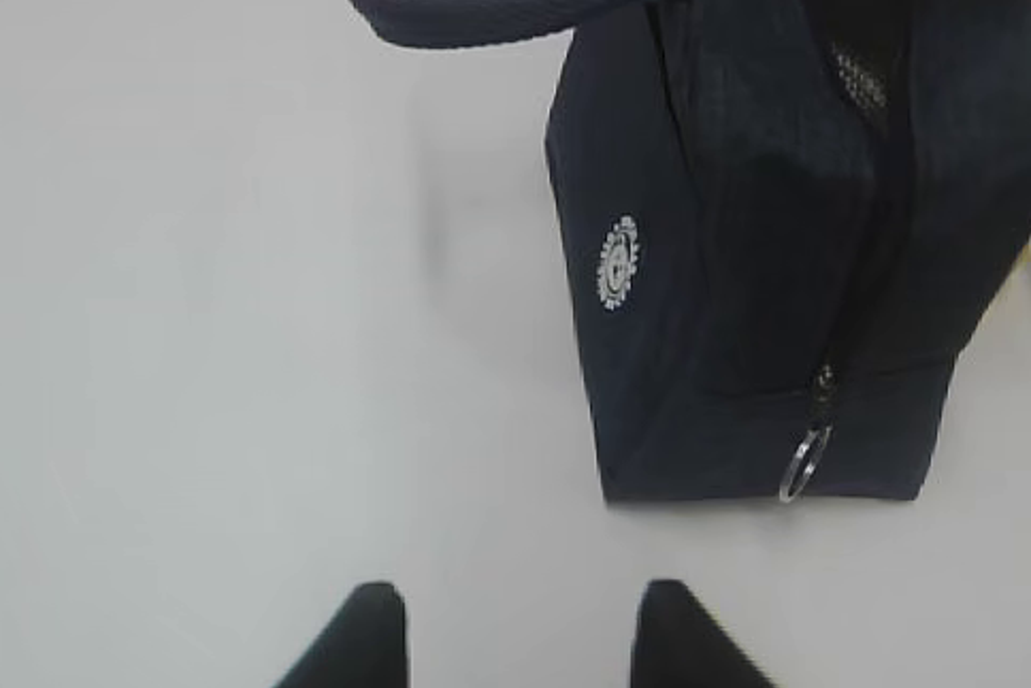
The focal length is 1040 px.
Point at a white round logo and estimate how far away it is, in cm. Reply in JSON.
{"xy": [618, 265], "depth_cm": 39.1}
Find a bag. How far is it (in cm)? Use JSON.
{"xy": [819, 116], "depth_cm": 28.7}
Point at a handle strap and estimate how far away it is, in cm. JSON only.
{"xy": [405, 20], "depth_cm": 33.3}
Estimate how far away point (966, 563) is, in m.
0.391
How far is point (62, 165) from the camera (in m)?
0.531
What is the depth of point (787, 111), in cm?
28.5
